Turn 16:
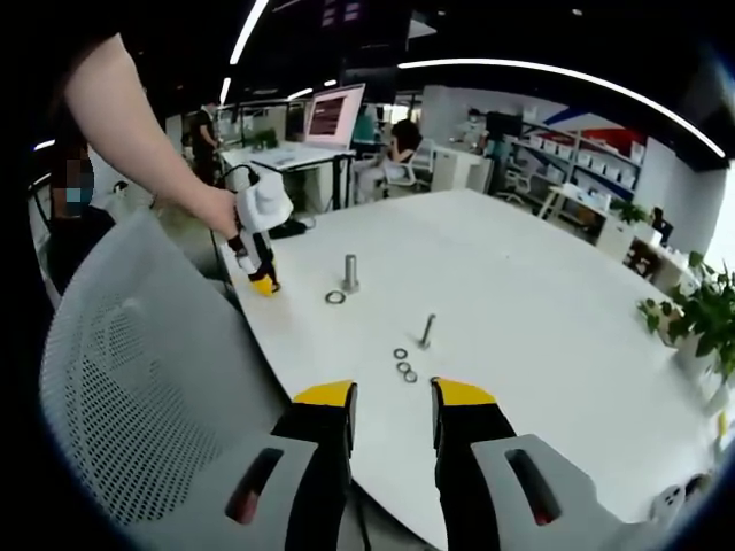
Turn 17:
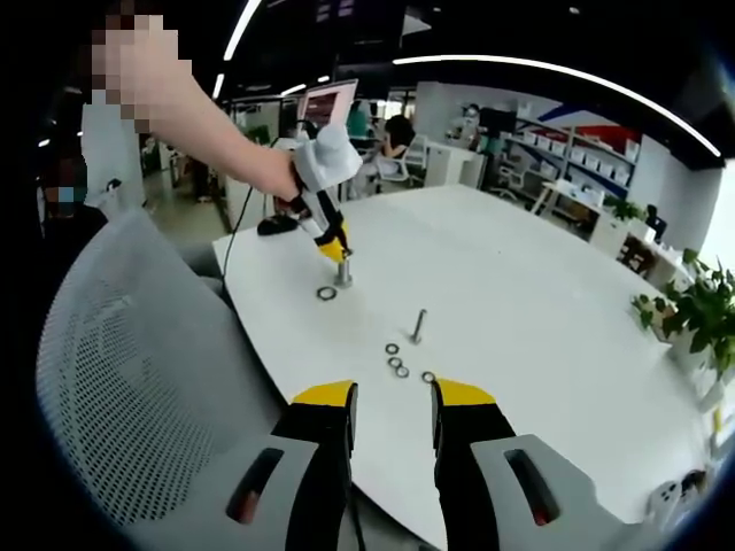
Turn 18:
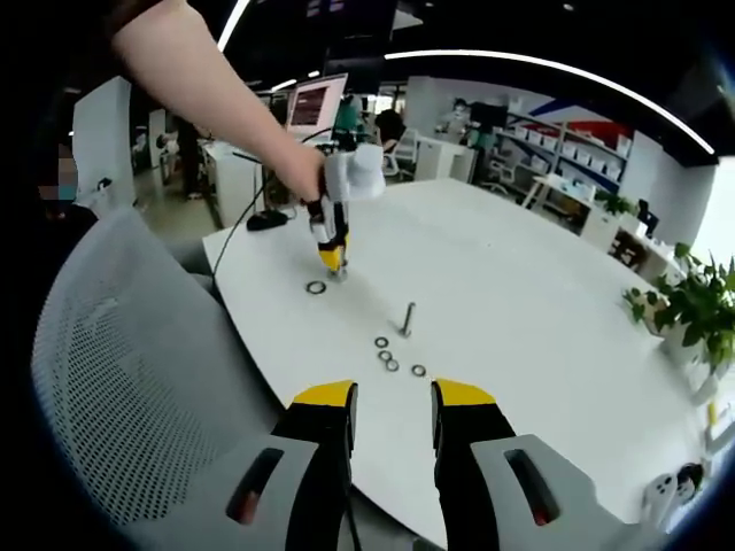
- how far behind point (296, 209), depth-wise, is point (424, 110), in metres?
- approx. 3.982 m
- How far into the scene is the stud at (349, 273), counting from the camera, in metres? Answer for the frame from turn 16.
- approx. 0.406 m
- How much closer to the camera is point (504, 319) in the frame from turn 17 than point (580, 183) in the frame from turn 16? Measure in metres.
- 2.766 m
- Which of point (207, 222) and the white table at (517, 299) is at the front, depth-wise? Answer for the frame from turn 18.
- the white table at (517, 299)
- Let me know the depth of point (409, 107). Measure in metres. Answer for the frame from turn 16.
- approx. 4.824 m
